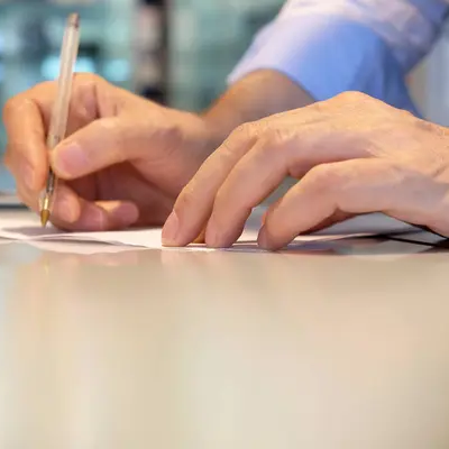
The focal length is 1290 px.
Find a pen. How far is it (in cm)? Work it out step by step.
Location: (61, 106)
Edges: (43, 225), (74, 14)
Span in pixels = sqrt((74 - 43)**2 + (225 - 14)**2) = 213 px
Actual span ~ 13.5 cm
Depth = focal length * actual span / span in pixels = 1290 * 13.5 / 213 = 81.8 cm
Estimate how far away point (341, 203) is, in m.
0.642
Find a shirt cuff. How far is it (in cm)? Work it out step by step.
Location: (327, 58)
Edges: (255, 43), (403, 76)
Span in pixels = sqrt((403 - 255)**2 + (76 - 43)**2) = 152 px
Actual span ~ 11.8 cm
Depth = focal length * actual span / span in pixels = 1290 * 11.8 / 152 = 100.1 cm
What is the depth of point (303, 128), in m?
0.657
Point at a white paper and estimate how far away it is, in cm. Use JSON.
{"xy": [137, 235], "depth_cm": 74.6}
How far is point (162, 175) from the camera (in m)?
0.873
